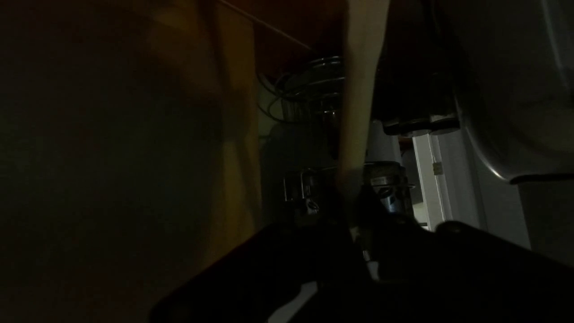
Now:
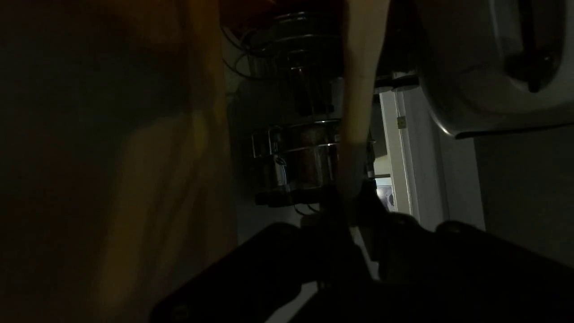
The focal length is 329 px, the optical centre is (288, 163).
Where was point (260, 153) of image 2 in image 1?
[292, 196]
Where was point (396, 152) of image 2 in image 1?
[432, 199]
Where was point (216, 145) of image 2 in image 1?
[247, 187]
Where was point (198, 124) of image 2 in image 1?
[230, 165]
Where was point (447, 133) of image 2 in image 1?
[500, 177]
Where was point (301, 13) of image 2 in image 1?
[335, 57]
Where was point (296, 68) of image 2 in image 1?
[329, 111]
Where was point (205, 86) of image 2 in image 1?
[238, 127]
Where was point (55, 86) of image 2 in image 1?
[91, 125]
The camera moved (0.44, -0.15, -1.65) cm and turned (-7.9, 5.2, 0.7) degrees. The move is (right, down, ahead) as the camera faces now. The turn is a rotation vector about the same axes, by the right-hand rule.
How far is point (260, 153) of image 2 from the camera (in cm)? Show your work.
In image 1: (292, 196)
Lens distortion: small
Without the rotation = (292, 196) rotated by (7.9, -5.2, -0.7) degrees = (262, 151)
Shift in x = 262 - 260 = 2 px, too small to triangulate
Depth by eye: about 40.6 cm
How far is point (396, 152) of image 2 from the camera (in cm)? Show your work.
In image 1: (432, 199)
Lens distortion: small
Without the rotation = (432, 199) rotated by (7.9, -5.2, -0.7) degrees = (397, 151)
Shift in x = 397 - 396 = 1 px, too small to triangulate
Depth by eye: about 154.4 cm
